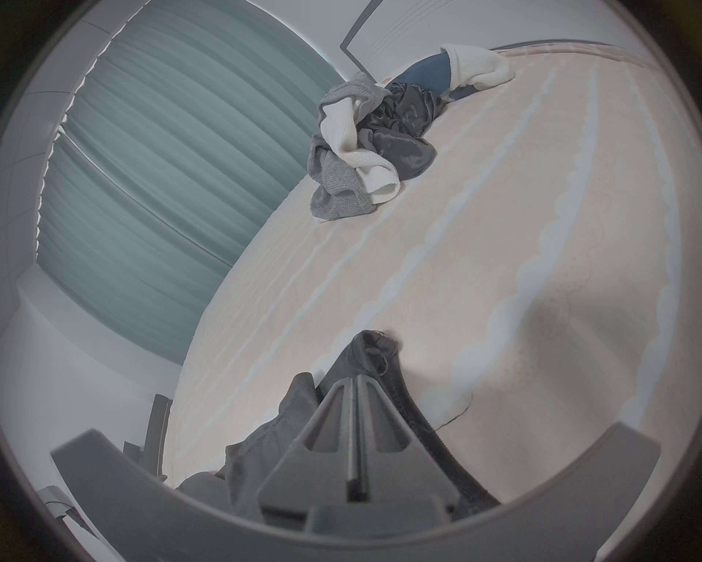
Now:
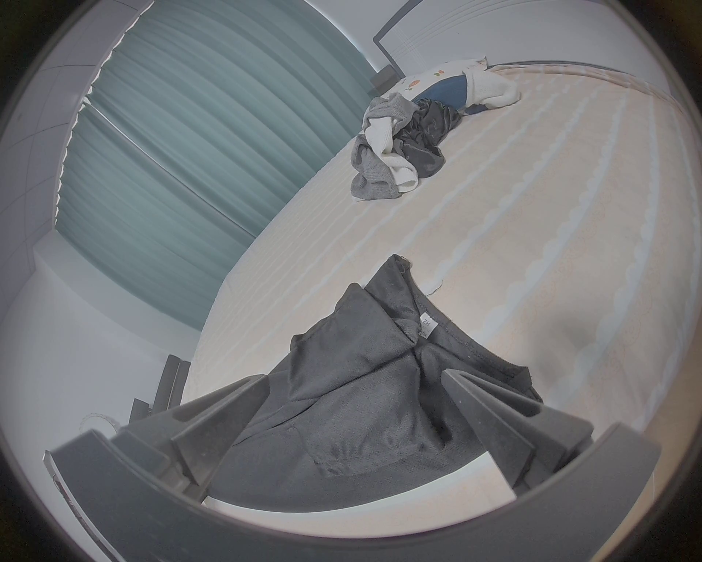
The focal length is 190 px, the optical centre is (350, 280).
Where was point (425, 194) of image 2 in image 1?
[412, 202]
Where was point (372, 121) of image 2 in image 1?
[327, 109]
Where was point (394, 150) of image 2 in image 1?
[360, 145]
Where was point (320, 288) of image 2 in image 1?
[268, 359]
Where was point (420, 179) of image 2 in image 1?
[403, 181]
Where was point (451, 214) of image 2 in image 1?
[470, 236]
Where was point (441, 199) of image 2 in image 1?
[443, 209]
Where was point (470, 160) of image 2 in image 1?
[476, 145]
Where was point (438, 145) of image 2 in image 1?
[422, 136]
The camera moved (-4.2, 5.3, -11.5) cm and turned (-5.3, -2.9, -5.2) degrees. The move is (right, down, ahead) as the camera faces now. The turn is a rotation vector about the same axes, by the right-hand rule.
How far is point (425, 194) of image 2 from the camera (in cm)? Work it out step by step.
Same point in image 1: (412, 202)
Lens distortion: too large to triangulate
Depth by eye ≈ 28.0 cm
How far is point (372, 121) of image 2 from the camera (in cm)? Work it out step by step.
Same point in image 1: (327, 109)
Lens distortion: too large to triangulate
Depth by eye ≈ 29.7 cm
